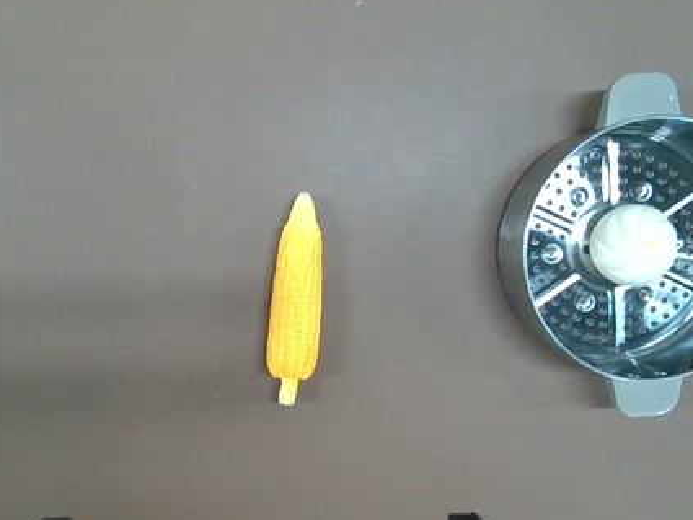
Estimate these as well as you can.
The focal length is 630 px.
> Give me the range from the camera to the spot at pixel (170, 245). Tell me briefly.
Somewhere near 62.0 centimetres.
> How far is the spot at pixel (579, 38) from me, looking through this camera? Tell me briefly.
The depth is 62.4 centimetres.
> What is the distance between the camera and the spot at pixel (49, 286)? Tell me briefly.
It's roughly 61.5 centimetres from the lens.
